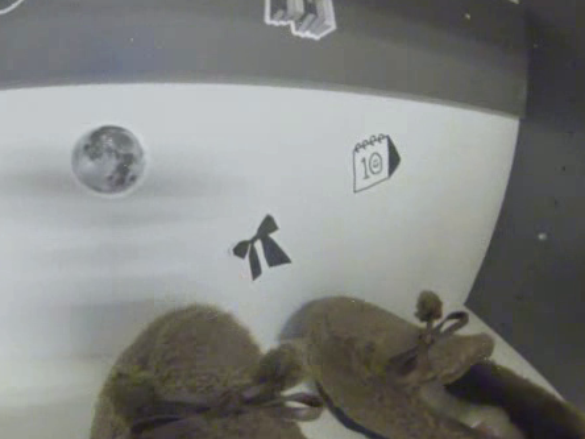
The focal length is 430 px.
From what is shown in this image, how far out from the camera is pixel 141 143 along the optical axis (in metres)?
0.18

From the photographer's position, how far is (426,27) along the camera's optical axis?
22.7 centimetres

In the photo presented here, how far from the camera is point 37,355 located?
201 millimetres

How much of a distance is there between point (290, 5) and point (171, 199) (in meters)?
0.13

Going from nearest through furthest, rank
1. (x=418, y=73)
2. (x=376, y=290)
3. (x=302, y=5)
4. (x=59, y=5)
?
(x=59, y=5) < (x=302, y=5) < (x=418, y=73) < (x=376, y=290)

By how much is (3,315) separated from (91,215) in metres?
0.09

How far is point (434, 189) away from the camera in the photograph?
29.1 cm

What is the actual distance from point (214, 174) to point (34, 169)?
88 mm

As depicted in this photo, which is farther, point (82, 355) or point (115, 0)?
point (82, 355)

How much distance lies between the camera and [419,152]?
270 mm

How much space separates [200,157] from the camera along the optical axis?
0.20m

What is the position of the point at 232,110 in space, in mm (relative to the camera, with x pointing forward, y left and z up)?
(198, 26, 60)

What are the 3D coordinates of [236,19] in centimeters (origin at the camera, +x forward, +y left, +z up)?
(17.5, 1.7, 10.4)

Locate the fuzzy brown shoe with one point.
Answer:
[207, 401]

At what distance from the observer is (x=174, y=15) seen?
16.1 cm

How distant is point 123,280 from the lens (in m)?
0.21

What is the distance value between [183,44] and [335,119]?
0.10m

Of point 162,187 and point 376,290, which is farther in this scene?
point 376,290
